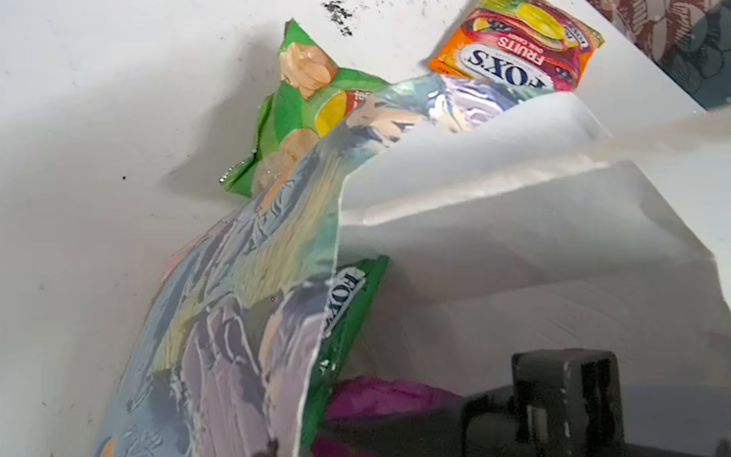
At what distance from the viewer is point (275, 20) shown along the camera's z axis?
506mm

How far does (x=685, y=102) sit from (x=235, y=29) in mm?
480

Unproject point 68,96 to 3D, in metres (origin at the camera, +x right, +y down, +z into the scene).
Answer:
(-0.253, -0.105, 0.409)

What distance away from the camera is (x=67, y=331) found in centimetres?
34.2

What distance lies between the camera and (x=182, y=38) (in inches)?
18.28

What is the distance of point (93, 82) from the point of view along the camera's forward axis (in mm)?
421

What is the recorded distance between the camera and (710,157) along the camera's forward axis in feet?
1.952

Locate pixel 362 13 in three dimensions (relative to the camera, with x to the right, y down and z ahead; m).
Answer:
(-0.006, -0.211, 0.542)

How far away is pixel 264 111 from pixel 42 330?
0.212 metres

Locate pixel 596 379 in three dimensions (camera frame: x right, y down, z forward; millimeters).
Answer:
(65, 40, 173)

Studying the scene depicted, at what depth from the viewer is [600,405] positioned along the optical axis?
0.572ft

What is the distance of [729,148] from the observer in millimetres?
608

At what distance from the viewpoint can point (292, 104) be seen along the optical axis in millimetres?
386

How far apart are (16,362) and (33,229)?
3.54 inches

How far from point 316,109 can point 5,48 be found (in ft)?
0.924

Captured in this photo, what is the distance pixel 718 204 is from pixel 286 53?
17.26 inches

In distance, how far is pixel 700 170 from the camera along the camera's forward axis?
1.913 feet

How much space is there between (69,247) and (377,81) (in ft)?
0.905
